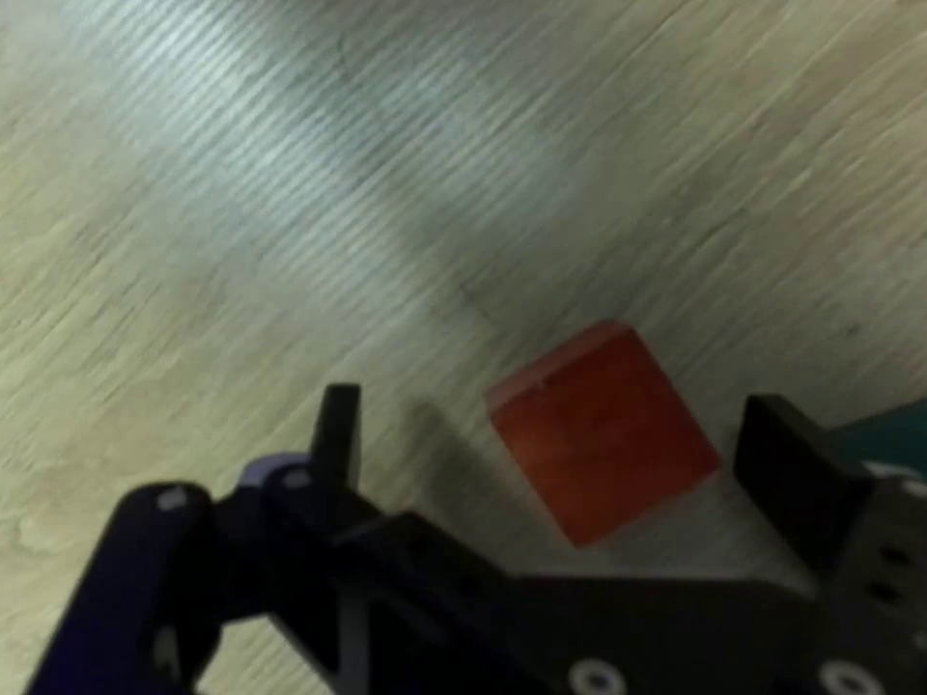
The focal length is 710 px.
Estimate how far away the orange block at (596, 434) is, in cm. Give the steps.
True size ≈ 3.9 cm
Edges: (527, 480), (673, 386)
Size in the image = √((673 - 527)² + (480 - 386)²) = 174 px
Distance from the camera = focal length · true size / size in the image = 710 · 3.9 / 174 = 15.9 cm
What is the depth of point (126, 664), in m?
0.081
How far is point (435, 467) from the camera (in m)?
0.204
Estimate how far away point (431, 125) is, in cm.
19.8
